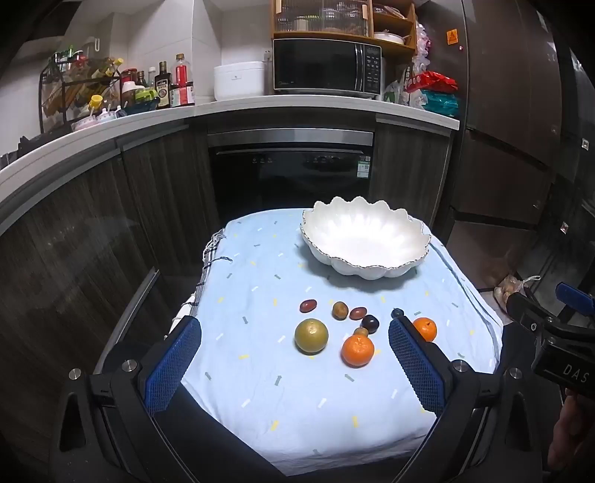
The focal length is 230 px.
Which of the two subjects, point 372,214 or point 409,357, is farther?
point 372,214

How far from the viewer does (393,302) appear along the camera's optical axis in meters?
0.377

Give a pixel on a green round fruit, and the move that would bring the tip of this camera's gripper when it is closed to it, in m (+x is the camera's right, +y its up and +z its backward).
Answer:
(311, 336), offset (0.023, -0.077, -0.158)

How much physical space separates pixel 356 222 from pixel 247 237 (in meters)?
0.279

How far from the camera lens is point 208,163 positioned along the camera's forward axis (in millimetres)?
755

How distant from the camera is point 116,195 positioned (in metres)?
0.355

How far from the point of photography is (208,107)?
0.602 metres

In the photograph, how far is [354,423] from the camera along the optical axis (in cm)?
21.5

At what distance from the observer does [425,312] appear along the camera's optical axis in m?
0.351

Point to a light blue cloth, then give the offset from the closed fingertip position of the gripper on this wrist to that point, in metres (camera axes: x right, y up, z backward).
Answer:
[260, 372], offset (-0.046, -0.128, -0.149)

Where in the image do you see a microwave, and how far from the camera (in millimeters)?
(327, 69), 679 millimeters

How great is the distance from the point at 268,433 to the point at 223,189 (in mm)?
803

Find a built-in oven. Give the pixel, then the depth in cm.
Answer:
(290, 175), 78.6 cm

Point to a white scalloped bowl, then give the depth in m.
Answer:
(363, 243), 0.518 m

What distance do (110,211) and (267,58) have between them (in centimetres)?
99.4

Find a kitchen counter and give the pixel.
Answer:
(112, 126)

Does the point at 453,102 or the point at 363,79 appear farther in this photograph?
the point at 363,79

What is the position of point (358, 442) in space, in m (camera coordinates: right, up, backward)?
(0.075, -0.225, -0.193)

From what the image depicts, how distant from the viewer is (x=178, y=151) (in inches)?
23.40

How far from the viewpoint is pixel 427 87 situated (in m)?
0.556

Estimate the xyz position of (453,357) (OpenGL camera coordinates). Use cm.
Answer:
(25.1, -16.5, -26.9)

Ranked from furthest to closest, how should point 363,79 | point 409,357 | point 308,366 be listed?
point 363,79
point 308,366
point 409,357

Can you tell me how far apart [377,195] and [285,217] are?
16.17 inches
